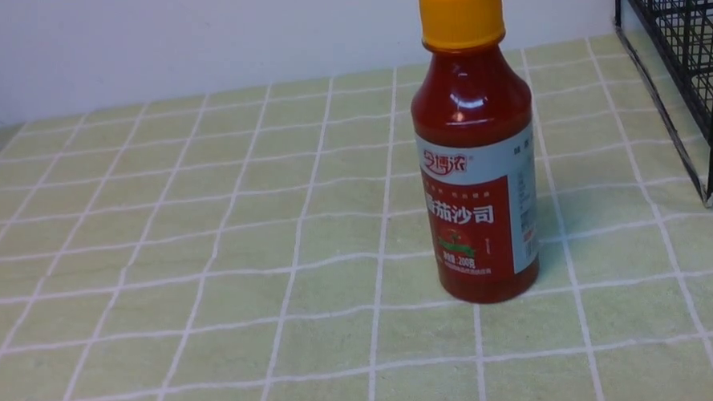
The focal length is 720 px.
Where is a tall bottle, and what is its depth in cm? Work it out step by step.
Location: (471, 102)
Opposite edges: (418, 152), (534, 144)
Apparent span = sqrt((534 - 418)**2 + (152 - 144)**2) = 116 px
Actual span ~ 4.9 cm
Depth = focal length * actual span / apparent span = 720 * 4.9 / 116 = 30.4 cm
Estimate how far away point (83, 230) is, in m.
0.442
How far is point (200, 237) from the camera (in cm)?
42.0
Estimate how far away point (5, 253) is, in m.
0.435
